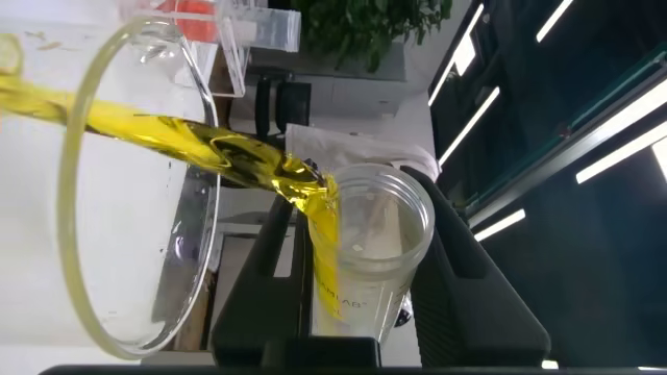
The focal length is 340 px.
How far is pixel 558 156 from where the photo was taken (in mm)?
3049

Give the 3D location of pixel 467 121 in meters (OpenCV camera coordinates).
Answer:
(1.950, -0.999, 4.812)

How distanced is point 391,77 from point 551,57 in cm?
170.5

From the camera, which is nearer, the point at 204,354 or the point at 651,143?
the point at 204,354

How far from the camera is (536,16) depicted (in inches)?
141.57

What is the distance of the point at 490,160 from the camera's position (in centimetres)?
448.5

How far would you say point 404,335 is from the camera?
289.5 cm

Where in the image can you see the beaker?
(83, 208)

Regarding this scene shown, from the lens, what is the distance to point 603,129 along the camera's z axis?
257.5 centimetres

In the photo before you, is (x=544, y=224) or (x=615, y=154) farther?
(x=544, y=224)

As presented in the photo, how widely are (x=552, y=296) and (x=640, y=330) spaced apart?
0.856 m

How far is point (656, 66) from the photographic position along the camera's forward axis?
222.1 cm

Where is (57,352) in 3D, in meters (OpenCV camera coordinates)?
(-0.158, 0.094, 0.194)

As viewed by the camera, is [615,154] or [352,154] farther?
[615,154]

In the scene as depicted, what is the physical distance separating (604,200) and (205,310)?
143.88 inches

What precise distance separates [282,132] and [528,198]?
2.898 m

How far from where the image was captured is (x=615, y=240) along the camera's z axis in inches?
114.34

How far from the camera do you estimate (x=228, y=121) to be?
125.12 inches
